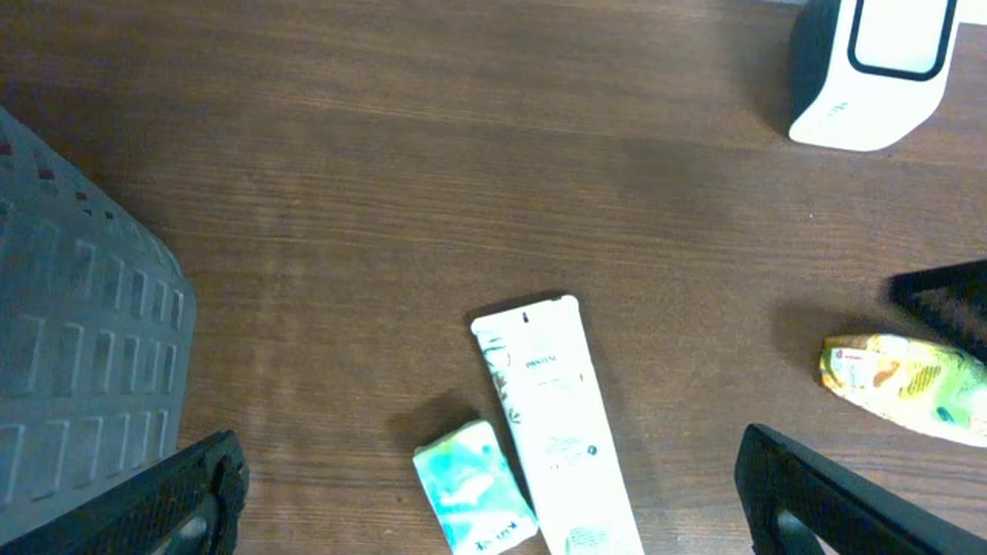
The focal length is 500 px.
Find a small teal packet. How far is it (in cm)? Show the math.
Position in the image: (471, 486)
Edges: (434, 512), (513, 474)
Size in the image = √((513 − 434)² + (512 − 474)²) = 88 px
Real size ≈ 5.3 cm
Depth = focal length × real size ÷ size in the image = 500 × 5.3 ÷ 88 = 30.1 cm
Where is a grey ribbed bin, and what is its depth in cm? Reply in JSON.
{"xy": [77, 355], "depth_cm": 20.1}
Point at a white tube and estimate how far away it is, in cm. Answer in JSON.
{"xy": [548, 417], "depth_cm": 31.9}
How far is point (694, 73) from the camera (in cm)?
42.3
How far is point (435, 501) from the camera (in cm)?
30.3
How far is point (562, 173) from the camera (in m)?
0.391
